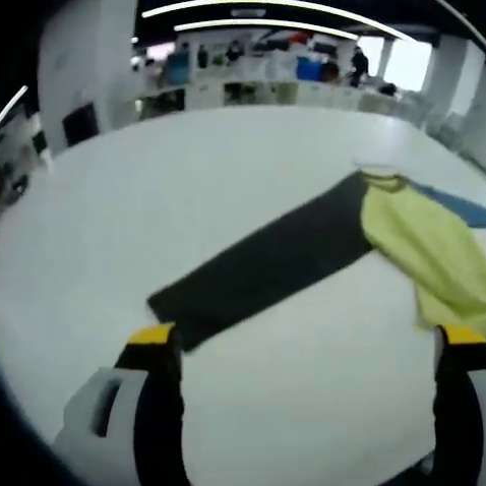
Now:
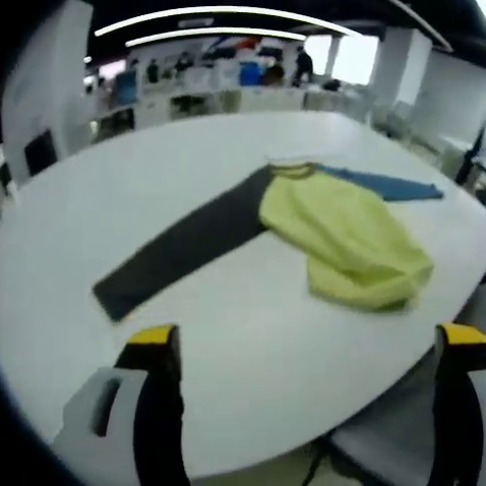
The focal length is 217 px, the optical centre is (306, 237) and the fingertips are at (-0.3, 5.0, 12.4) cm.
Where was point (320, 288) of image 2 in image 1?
[430, 320]
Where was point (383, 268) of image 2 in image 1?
[482, 302]
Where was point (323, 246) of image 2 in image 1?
[429, 273]
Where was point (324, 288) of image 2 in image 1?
[433, 319]
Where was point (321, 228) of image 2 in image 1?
[427, 252]
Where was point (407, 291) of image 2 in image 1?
out of view
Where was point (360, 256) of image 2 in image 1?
[463, 287]
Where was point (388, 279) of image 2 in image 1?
[485, 312]
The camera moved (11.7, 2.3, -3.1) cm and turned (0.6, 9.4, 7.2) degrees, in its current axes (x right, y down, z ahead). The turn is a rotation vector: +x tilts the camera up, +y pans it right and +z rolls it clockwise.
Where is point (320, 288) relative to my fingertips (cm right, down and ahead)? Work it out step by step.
Same point in image 1: (430, 320)
Lens distortion: too large to triangulate
Estimated depth ≈ 29.7 cm
Right of the camera = (x - centre x) * depth / focal length = (320 - 306) * 29.7 / 217 = 1.9 cm
Down from the camera = (y - centre y) * depth / focal length = (288 - 237) * 29.7 / 217 = 7.0 cm
From the fingertips = (right, down, depth) - fingertips = (1.9, 7.0, 29.7) - (-0.3, 5.0, 12.4) = (2.2, 2.0, 17.3) cm
Would the fingertips close on that exact spot? no
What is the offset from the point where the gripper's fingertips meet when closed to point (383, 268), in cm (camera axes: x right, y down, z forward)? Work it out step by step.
Same point in image 1: (482, 302)
Lens distortion: too large to triangulate
Estimated depth ≈ 30.6 cm
Right of the camera ≈ 11.5 cm
Down from the camera ≈ 4.7 cm
From the fingertips = (right, down, depth) - fingertips = (11.5, 4.7, 30.6) - (-0.3, 5.0, 12.4) = (11.8, -0.3, 18.2) cm
Would the fingertips close on that exact spot? no
